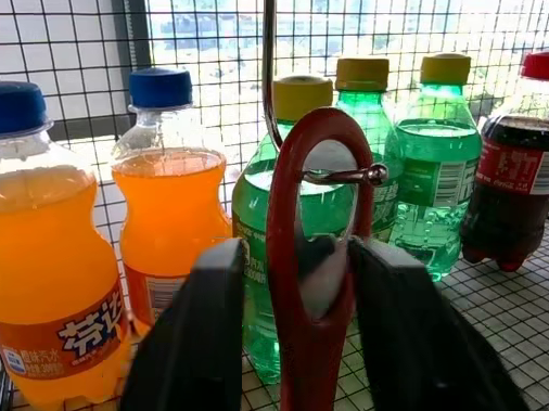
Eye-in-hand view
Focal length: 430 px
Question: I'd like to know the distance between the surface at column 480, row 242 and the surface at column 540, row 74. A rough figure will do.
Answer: about 133 millimeters

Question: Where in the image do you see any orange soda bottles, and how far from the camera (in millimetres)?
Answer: column 107, row 254, 207 millimeters

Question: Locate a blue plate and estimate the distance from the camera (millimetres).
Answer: no blue plate visible

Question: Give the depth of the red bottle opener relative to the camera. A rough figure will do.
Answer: about 91 millimeters

